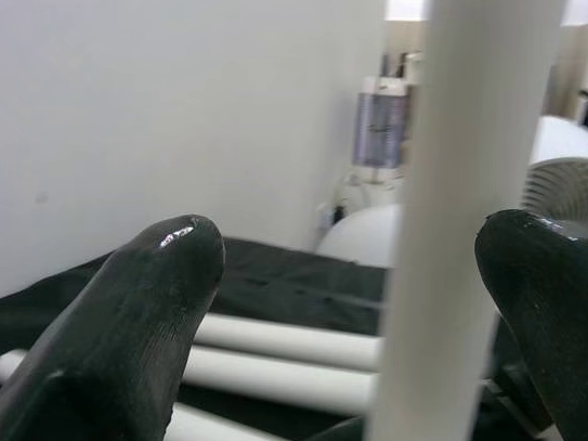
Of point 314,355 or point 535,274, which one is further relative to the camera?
point 314,355

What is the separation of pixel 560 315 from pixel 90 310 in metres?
0.07

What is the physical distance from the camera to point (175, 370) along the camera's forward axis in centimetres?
7.5

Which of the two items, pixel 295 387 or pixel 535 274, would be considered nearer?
pixel 535 274

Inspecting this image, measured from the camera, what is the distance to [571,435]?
2.72 inches

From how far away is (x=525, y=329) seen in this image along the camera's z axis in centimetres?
8.0

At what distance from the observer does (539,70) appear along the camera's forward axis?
0.09 meters

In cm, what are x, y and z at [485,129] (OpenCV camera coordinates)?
(4.2, -2.0, 9.3)

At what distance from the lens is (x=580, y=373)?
0.07 meters

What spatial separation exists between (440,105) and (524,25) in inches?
0.88

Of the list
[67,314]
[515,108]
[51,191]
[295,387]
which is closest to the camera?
[67,314]

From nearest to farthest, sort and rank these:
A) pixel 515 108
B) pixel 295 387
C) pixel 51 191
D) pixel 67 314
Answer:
1. pixel 67 314
2. pixel 515 108
3. pixel 295 387
4. pixel 51 191

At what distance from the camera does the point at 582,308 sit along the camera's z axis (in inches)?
2.55

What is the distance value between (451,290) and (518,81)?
49mm

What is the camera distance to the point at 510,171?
97 millimetres

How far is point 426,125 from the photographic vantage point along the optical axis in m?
0.10

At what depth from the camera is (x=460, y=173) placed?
9.7 centimetres

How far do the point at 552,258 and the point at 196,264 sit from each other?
2.49 inches

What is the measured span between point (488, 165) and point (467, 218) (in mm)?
13

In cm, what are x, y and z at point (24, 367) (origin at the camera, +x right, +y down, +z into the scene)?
(-3.5, 1.9, 5.9)

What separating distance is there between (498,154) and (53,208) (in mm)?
575

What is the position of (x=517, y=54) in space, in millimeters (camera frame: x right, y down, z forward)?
(46, -34, 87)
